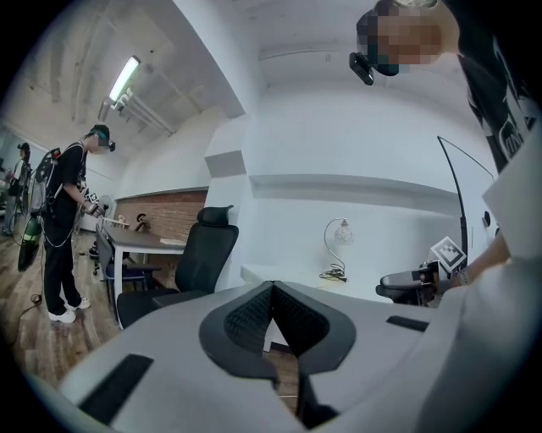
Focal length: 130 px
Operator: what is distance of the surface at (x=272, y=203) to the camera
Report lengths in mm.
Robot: Around 1118 mm.
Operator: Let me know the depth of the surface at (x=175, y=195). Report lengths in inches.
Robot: Around 63.0 in.
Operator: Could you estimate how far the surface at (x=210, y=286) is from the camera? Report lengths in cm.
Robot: Around 69.9 cm.
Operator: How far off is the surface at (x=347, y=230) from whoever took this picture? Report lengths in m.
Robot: Around 0.751 m.
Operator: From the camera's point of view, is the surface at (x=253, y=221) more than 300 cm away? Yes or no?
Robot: No.
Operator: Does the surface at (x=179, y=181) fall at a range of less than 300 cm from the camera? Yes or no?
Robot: Yes.
